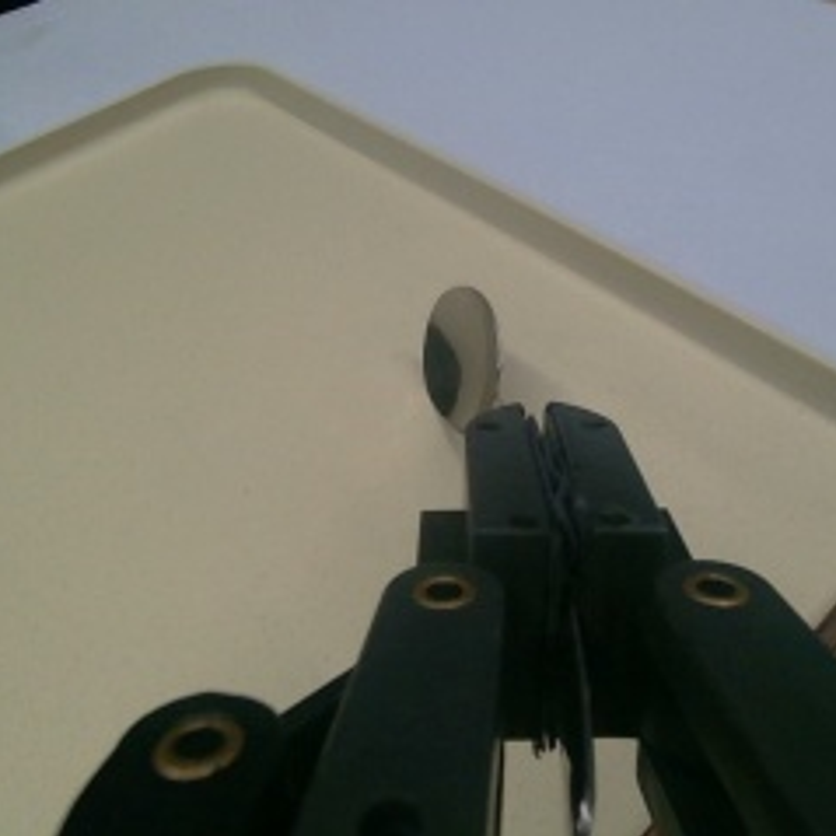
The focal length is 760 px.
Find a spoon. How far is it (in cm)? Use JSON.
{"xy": [463, 344], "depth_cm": 19.1}
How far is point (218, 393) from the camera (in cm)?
22.5
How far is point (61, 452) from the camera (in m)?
0.216
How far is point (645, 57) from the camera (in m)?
0.338
